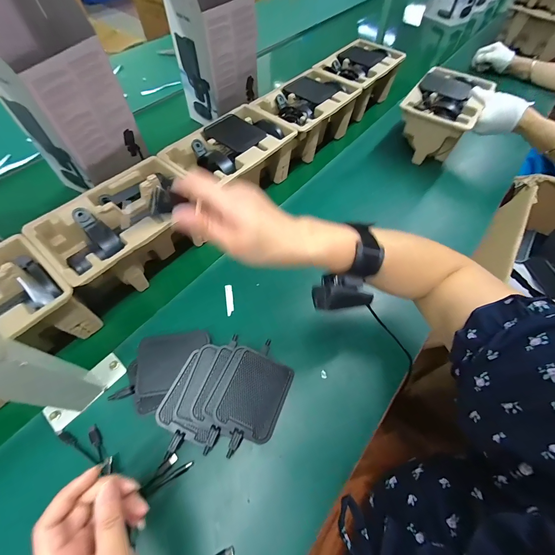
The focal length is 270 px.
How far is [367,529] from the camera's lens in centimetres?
23.8

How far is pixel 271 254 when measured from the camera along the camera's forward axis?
24.3cm

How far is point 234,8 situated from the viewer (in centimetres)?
53.8

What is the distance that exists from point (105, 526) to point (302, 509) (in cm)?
28.1

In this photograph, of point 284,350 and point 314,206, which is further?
point 314,206

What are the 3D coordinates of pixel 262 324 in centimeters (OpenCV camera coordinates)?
(-2.7, 8.2, 47.5)

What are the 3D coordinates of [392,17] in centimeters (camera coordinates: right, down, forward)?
(63.2, -142.3, 148.5)

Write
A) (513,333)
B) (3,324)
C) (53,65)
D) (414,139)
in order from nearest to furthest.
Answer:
1. (513,333)
2. (3,324)
3. (53,65)
4. (414,139)

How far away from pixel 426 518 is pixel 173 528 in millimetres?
287

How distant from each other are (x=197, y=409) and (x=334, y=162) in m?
0.590

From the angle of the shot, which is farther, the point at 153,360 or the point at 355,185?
the point at 355,185

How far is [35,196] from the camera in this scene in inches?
24.44

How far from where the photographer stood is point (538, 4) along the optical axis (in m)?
0.917

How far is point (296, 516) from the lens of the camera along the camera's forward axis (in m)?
0.382

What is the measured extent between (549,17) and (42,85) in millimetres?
1499

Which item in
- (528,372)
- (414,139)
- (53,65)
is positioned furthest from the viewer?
(414,139)

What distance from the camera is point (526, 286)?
0.527 m

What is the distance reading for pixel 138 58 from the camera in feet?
2.788

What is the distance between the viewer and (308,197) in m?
0.675

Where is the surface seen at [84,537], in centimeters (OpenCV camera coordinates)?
(-15.7, 21.2, 22.1)

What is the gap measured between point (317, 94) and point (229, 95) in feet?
0.675

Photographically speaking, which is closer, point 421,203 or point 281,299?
point 281,299

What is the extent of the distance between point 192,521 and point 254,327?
26.4cm
